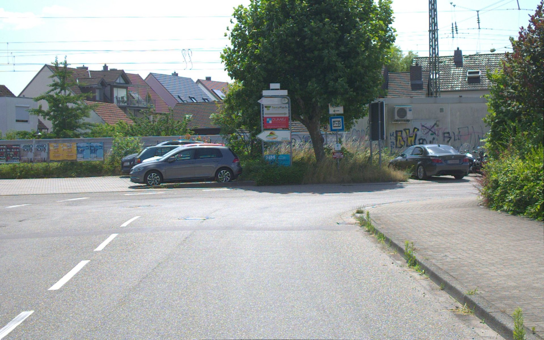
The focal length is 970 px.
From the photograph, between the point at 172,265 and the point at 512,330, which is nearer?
the point at 512,330

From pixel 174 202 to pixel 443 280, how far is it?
17.6 m

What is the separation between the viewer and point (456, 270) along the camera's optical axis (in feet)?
36.8

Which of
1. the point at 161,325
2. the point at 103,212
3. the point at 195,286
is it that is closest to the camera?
the point at 161,325

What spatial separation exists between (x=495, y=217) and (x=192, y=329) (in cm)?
1079

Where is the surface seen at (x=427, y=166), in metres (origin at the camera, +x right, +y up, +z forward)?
(6.36, 0.02, 39.13)

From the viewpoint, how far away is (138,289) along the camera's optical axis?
34.5 ft

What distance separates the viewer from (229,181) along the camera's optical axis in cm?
3595

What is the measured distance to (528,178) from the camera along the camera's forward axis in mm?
17651

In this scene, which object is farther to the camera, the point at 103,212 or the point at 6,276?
the point at 103,212

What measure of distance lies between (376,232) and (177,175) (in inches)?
750

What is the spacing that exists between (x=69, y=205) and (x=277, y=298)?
18544 mm

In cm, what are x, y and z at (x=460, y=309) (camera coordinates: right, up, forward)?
(180, -134, 919)

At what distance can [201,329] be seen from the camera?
829 cm

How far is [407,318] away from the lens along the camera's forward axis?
8.66 m

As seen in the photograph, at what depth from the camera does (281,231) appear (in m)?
18.1

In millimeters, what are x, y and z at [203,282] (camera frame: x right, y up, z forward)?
(-755, -1316, 11051)

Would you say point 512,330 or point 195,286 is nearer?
point 512,330

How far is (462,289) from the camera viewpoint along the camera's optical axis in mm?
9795

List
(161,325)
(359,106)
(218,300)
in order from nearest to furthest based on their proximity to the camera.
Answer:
1. (161,325)
2. (218,300)
3. (359,106)

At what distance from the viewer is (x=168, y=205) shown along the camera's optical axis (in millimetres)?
26288

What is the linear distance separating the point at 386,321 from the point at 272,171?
91.8 ft

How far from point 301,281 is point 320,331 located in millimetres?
3038
